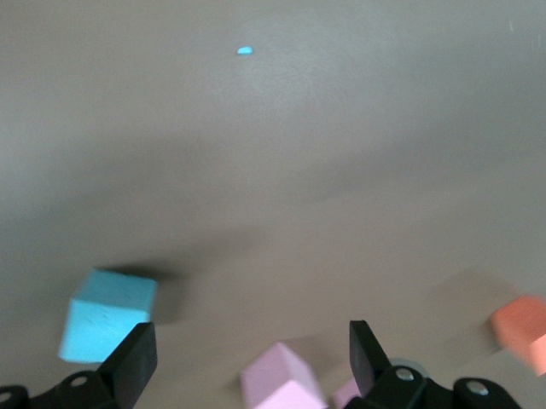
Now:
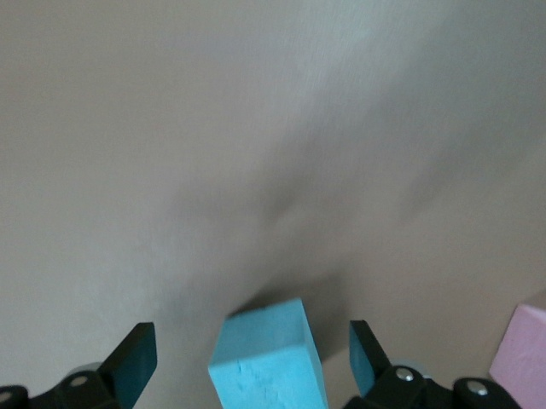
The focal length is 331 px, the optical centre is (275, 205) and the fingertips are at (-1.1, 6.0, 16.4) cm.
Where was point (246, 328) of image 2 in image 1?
[110, 284]
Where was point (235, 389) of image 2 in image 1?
[86, 321]
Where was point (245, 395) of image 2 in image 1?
[90, 327]
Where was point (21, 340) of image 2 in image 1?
out of view
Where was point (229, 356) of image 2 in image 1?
[91, 298]
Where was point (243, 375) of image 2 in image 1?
[96, 314]
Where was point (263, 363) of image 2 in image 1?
[115, 312]
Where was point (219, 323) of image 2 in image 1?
[87, 269]
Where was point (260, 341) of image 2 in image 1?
[119, 298]
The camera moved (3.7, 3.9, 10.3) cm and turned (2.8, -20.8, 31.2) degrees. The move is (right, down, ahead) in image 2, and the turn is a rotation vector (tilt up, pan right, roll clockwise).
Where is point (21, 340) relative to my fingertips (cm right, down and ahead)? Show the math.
Same point in image 1: out of view, so can't triangulate
Depth ≈ 26.1 cm
Right of the camera ≈ -20.2 cm
Down from the camera ≈ 10.8 cm
Offset = (right, down, depth) − fingertips = (-20.2, 10.8, 26.1) − (-1.1, 6.0, 16.4) = (-19.1, 4.8, 9.7) cm
Between the fingers? no
